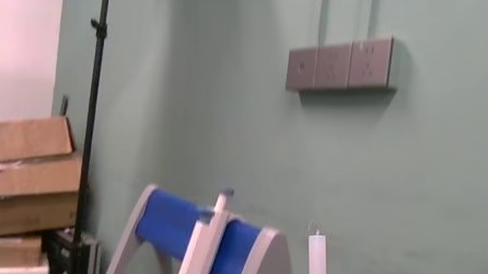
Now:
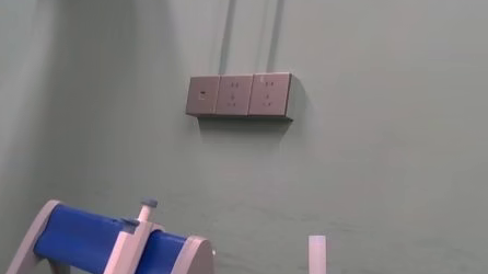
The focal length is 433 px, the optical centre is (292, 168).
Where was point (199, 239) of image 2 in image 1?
[273, 231]
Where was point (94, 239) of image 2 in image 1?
[182, 225]
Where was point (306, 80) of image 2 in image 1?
[412, 43]
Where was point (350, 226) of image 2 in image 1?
[464, 209]
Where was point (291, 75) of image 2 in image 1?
[394, 39]
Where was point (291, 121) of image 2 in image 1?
[395, 89]
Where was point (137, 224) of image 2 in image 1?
[212, 214]
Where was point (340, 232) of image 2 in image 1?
[453, 216]
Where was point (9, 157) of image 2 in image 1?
[142, 138]
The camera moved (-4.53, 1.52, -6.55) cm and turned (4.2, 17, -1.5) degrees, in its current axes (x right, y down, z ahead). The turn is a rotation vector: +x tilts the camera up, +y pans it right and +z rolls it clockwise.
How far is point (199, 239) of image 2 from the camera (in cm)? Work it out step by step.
Same point in image 1: (273, 231)
Lens distortion: small
Without the rotation = (273, 231) rotated by (-4.2, -17, 1.5) degrees = (135, 267)
Disparity in x = 135 - 199 = -64 px
Pixels from centre = 135 - 292 = -157 px
Depth = (focal length * move right - pixels from centre * move ahead) / disparity = (433 * (-4.53) - (-157) * (-6.55)) / (-64) = (-1961.49 - 1028.35) / (-64) = -2989.84 / (-64) = 46.7 cm
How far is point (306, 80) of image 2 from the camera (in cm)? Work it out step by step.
Same point in image 1: (412, 43)
Lens distortion: small
Without the rotation = (412, 43) rotated by (-4.2, -17, 1.5) degrees = (282, 82)
Disparity in x = 282 - 306 = -24 px
Pixels from centre = 282 - 292 = -10 px
Depth = (focal length * move right - pixels from centre * move ahead) / disparity = (433 * (-4.53) - (-10) * (-6.55)) / (-24) = (-1961.49 - 65.5) / (-24) = -2026.99 / (-24) = 84.5 cm
